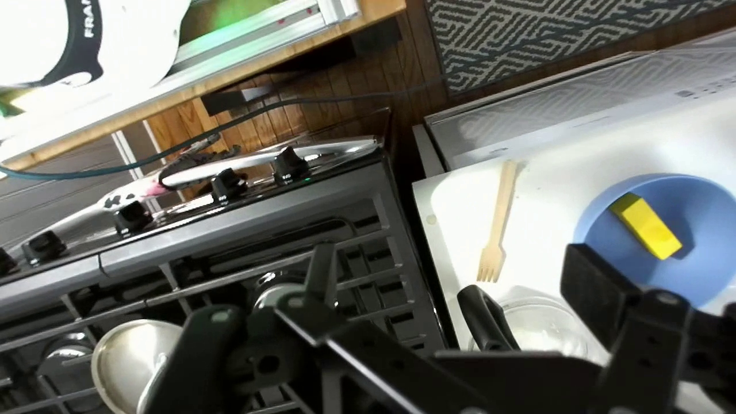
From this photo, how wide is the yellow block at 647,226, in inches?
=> roughly 1.2 inches
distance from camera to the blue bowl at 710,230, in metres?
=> 0.458 metres, roughly.
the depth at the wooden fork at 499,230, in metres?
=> Its depth is about 0.516 metres.
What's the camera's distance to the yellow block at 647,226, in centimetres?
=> 47.3 centimetres from the camera.
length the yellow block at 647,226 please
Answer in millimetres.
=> Roughly 88 millimetres.
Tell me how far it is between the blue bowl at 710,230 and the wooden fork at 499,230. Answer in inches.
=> My estimate is 8.6 inches.
